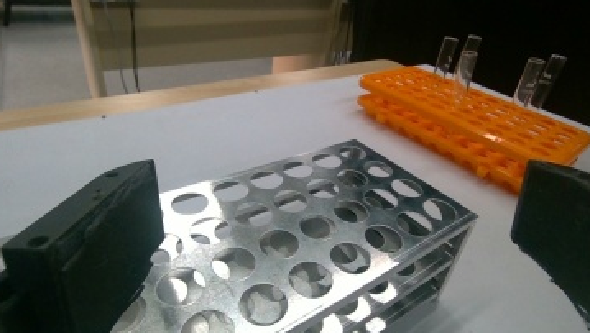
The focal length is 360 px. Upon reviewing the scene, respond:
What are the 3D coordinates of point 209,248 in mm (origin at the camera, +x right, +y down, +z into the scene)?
(-38, 37, 160)

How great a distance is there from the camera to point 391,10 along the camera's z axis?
4.854 feet

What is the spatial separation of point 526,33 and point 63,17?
13.194 feet

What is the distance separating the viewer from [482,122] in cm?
38.0

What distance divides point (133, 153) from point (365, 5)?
1.39m

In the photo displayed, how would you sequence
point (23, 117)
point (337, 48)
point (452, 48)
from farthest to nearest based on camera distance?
point (337, 48) → point (23, 117) → point (452, 48)

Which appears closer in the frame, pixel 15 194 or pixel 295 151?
pixel 15 194

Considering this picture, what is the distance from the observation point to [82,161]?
331 mm

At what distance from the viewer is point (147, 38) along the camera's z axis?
1485 millimetres

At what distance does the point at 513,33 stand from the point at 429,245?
1.21m

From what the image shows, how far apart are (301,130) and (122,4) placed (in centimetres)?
129.9

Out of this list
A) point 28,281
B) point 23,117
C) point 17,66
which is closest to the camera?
point 28,281

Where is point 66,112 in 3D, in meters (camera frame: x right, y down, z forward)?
(-0.288, -0.068, 0.449)

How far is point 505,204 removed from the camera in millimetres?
339

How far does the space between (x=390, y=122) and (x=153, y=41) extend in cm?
136.6

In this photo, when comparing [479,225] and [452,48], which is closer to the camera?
[479,225]

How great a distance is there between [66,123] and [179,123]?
11.7 centimetres

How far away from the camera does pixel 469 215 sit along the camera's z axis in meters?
0.20

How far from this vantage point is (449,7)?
127.6 centimetres

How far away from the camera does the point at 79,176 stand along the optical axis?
1.022ft

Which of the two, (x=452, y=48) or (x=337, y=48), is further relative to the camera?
(x=337, y=48)

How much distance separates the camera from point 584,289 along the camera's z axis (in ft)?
0.24

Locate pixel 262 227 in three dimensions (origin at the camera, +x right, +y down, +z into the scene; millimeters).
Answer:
(-16, 30, 174)
